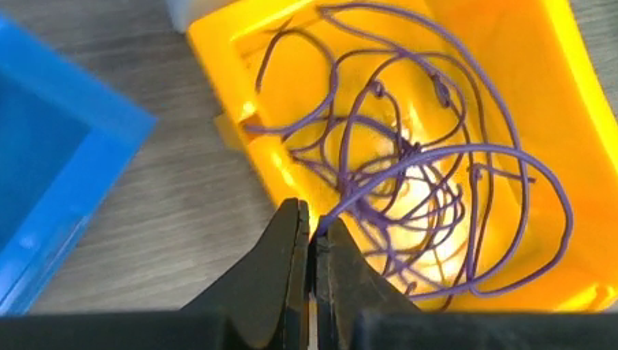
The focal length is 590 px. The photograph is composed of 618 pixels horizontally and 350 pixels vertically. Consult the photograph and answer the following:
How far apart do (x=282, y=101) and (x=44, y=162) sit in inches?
3.81

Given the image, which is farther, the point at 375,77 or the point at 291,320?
the point at 375,77

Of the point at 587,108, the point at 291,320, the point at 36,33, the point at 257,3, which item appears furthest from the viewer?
the point at 36,33

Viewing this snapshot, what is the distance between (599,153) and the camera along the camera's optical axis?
0.20 metres

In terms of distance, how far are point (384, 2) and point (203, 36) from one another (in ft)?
0.38

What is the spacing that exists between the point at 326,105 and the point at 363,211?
0.05 metres

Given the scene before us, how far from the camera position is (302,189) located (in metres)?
0.18

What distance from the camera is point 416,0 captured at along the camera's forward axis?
0.26 meters

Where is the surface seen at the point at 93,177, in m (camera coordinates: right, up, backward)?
(-0.067, 0.000, -0.186)

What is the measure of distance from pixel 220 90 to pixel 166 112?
80mm

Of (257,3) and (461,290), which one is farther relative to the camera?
(461,290)

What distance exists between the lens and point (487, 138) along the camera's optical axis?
265 mm

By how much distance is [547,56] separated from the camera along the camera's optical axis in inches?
8.02

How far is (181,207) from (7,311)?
8.0 cm

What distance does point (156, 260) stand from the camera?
24.6cm

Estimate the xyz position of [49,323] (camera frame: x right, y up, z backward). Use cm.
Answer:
(-1.5, -0.9, -3.5)

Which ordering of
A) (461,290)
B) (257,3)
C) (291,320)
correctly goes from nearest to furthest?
(291,320)
(257,3)
(461,290)

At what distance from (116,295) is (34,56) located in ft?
0.43

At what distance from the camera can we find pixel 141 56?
9.44 inches

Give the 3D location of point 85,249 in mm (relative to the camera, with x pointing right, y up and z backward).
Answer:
(-90, -30, -240)

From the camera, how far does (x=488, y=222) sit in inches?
10.78

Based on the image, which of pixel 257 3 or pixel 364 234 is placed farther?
pixel 364 234

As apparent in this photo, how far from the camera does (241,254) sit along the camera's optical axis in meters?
0.25
